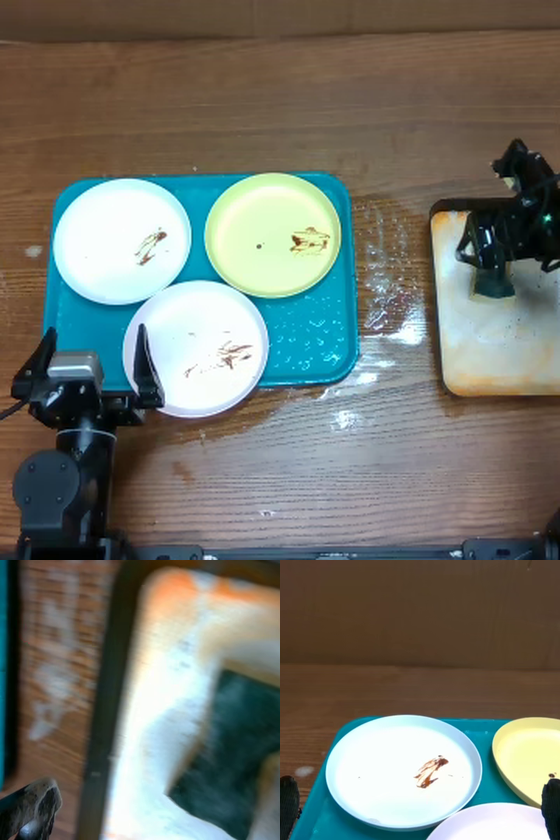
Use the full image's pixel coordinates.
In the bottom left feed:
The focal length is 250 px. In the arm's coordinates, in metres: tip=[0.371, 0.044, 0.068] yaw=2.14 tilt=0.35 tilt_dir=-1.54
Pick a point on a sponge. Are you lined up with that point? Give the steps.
Sponge: pixel (249, 750)
Going straight down, the gripper lands at: (206, 734)
Error right in the picture ≈ 0.024 m
Error up in the picture ≈ -0.005 m
Picture right, in the arm's axes = (cos(yaw), sin(yaw)) = (cos(2.14), sin(2.14)) = (-0.539, 0.842)
Picture up, in the arm's axes = (-sin(yaw), cos(yaw)) = (-0.842, -0.539)
Move = error right * picture right + error up * picture up = 0.024 * (-0.539, 0.842) + (-0.005) * (-0.842, -0.539) = (-0.009, 0.023) m
Goal = tip + move = (0.371, 0.044) + (-0.009, 0.023) = (0.362, 0.067) m
Distance to move = sqrt((-0.009)^2 + 0.023^2) = 0.025 m
Lined up (within 0.02 m)? 0.025 >= 0.02, so no
